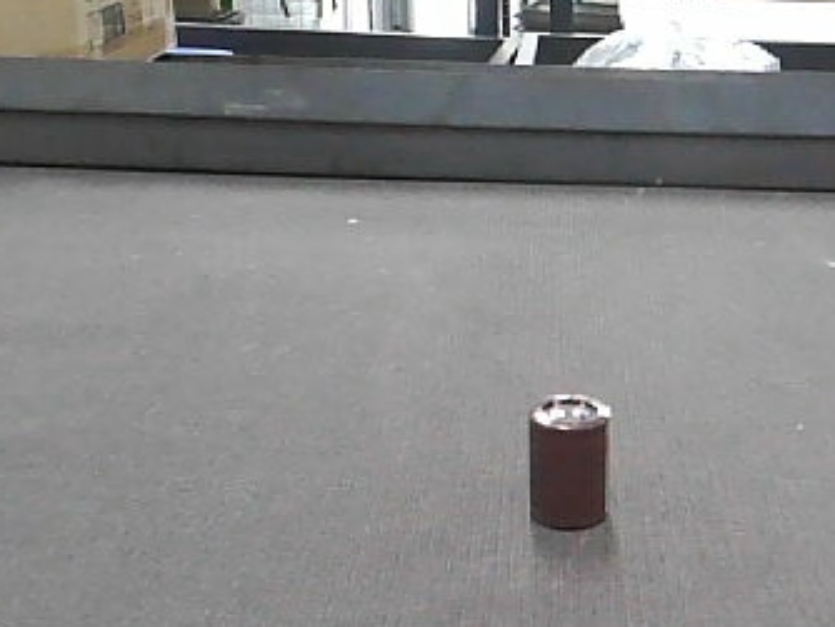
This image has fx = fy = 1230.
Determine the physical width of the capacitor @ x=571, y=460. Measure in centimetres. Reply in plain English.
In reality, the capacitor @ x=571, y=460 is 2.8 cm wide.
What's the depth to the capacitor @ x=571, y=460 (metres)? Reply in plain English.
The capacitor @ x=571, y=460 lies at roughly 0.435 m from the camera.
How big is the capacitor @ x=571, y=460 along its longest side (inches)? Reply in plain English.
Measured end to end, the capacitor @ x=571, y=460 is approximately 1.9 in.
